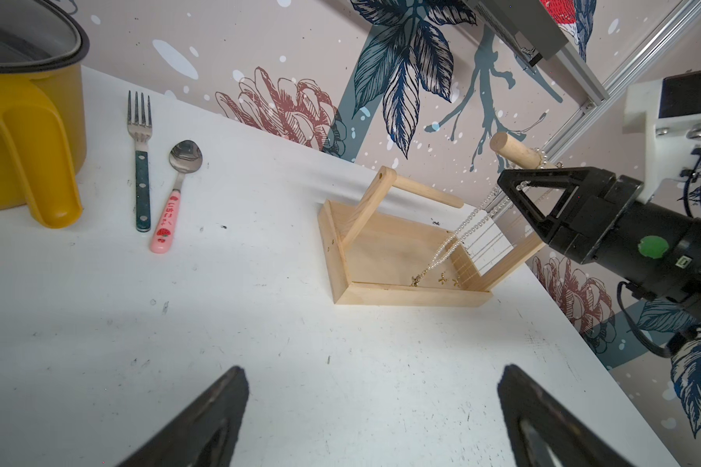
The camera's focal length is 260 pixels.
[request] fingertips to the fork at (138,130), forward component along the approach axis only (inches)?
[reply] approximately 12 inches
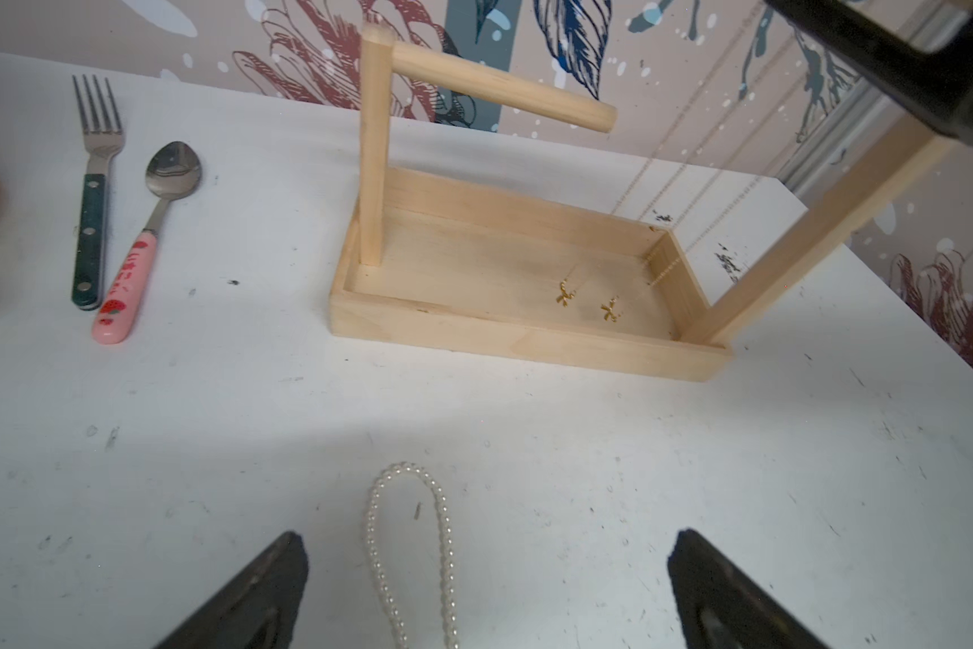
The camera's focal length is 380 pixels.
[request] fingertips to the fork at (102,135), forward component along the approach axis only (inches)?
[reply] approximately 11 inches
